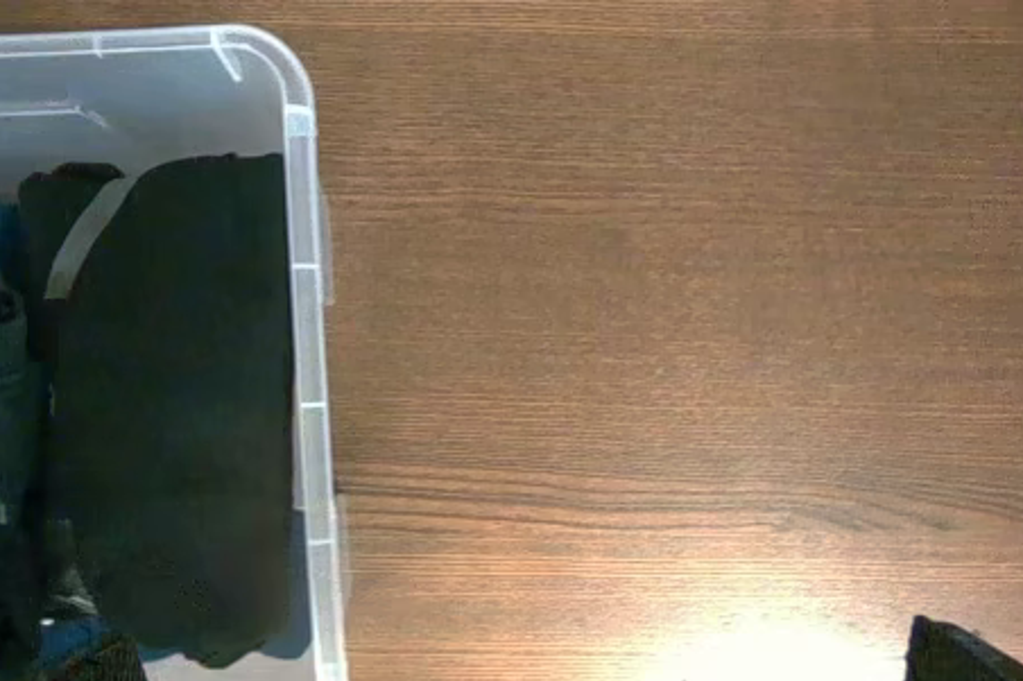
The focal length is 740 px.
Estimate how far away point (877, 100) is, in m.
0.413
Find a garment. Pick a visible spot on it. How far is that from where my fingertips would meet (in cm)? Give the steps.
Where the fingertips would meet: pixel (492, 674), depth ~ 9.5 cm
Garment: pixel (170, 449), depth ~ 26.8 cm
Ahead = object depth - fingertip depth = 26.8 - 9.5 = 17.3 cm
Right of the fingertips ~ -11.8 cm
Down from the fingertips ~ -1.8 cm
Straight-line distance = sqrt(ahead**2 + right**2 + down**2) = sqrt(17.3**2 + (-11.8)**2 + (-1.8)**2) = 21.0 cm
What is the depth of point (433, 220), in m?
0.404
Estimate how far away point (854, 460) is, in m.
0.414
